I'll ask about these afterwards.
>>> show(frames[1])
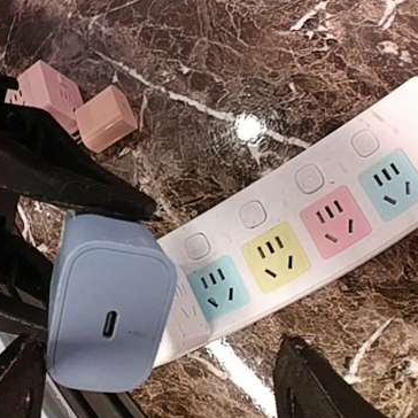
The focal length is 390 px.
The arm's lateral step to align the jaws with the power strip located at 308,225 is 8.8 cm to the right.
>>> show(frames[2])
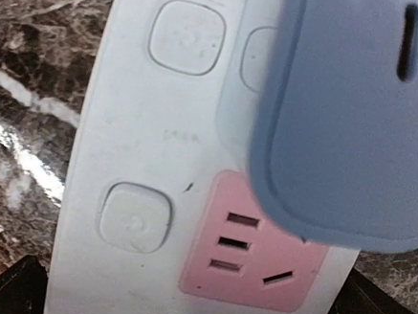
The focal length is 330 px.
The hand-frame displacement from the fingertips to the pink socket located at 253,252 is 1.6 cm to the right, 2.8 cm up and 1.2 cm back.
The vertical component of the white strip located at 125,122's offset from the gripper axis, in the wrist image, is 5.5 cm up.
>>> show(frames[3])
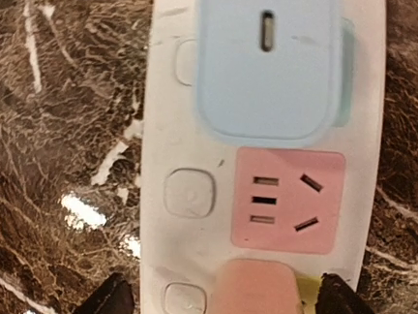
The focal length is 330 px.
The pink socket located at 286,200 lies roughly 3.4 cm from the fingertips.
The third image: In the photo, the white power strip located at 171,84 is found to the left of the gripper.
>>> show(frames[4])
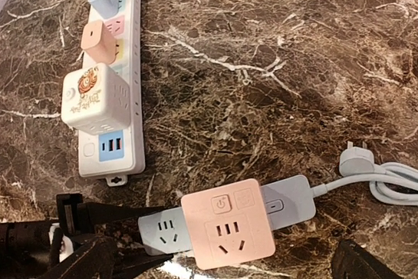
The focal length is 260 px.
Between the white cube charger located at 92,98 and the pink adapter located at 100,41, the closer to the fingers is the white cube charger.
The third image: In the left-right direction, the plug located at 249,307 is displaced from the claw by 0.5 cm to the right.
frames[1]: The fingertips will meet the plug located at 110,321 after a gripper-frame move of 1.2 cm to the left, 1.2 cm up and 0.3 cm forward.
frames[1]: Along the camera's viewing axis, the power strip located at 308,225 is 22.2 cm out.
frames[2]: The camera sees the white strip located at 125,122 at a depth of 7.0 cm.
